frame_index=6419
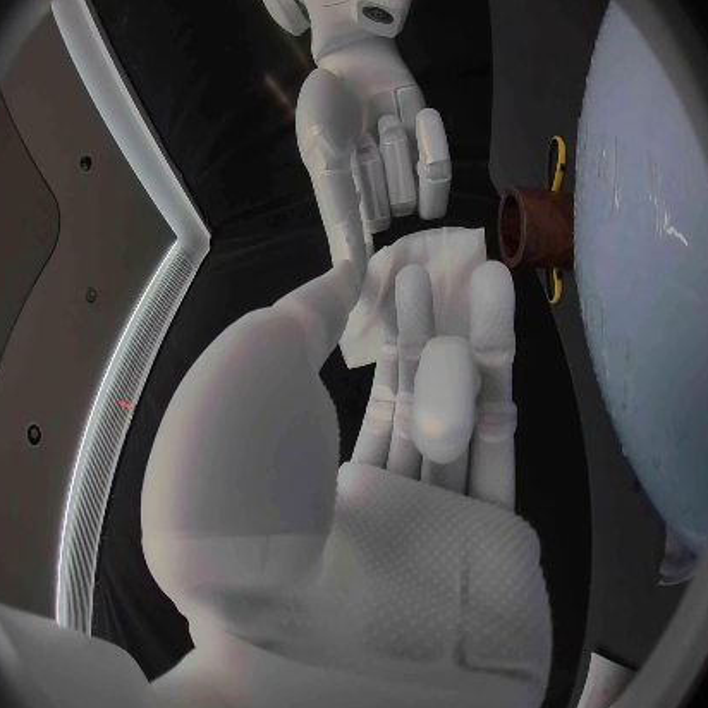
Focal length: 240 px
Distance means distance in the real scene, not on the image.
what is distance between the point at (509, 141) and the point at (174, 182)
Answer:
Around 60.3 inches, point to point.
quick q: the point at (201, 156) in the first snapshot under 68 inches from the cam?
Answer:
Yes
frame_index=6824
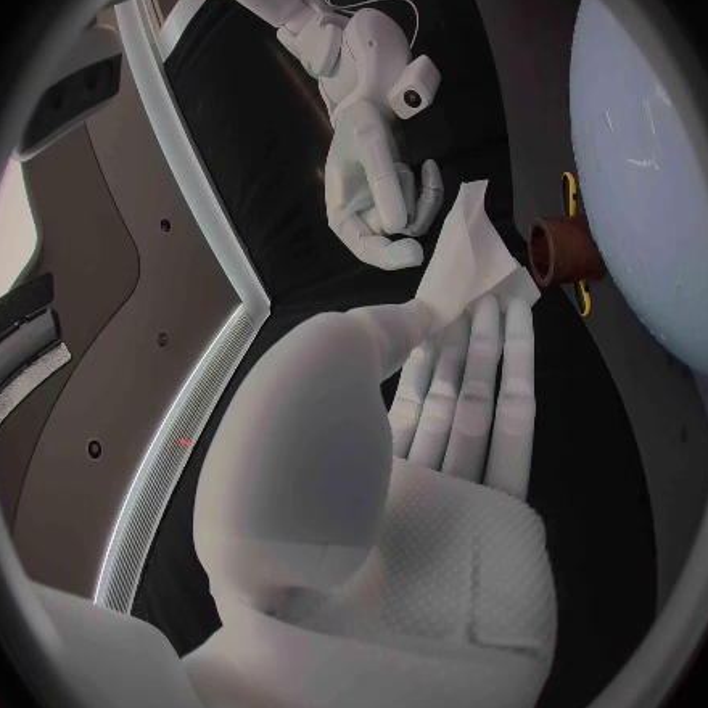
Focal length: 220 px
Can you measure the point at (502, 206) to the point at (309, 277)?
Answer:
roughly 44.7 inches
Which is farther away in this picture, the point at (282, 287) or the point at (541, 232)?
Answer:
It's the point at (282, 287).
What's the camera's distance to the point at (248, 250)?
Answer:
Depth: 53.6 inches.
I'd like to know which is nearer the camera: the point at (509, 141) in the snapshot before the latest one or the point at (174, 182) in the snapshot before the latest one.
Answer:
The point at (509, 141) in the snapshot before the latest one is closest.
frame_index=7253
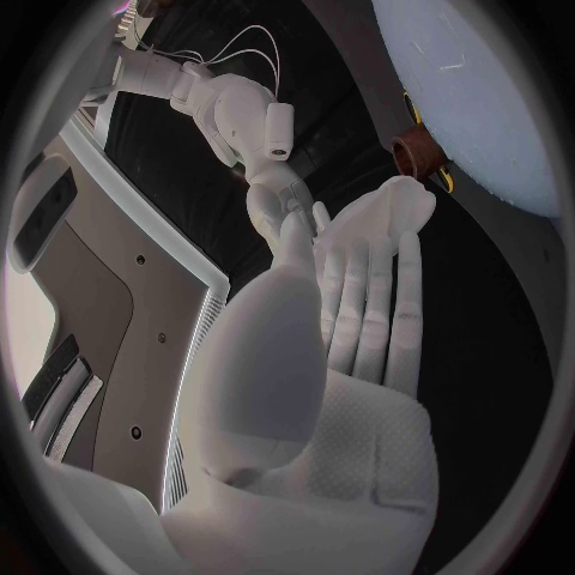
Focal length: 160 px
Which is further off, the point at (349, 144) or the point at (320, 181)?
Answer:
The farther one is the point at (320, 181).
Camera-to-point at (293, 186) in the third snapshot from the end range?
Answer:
The depth is 39.7 inches.
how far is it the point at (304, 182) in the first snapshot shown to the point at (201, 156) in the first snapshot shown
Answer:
Close to 23.8 inches.
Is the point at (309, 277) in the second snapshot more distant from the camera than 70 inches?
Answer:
No
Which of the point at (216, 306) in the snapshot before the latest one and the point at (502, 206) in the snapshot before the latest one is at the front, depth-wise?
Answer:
The point at (502, 206) in the snapshot before the latest one is closer.
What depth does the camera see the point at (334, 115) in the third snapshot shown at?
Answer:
It's roughly 28.8 inches from the lens.
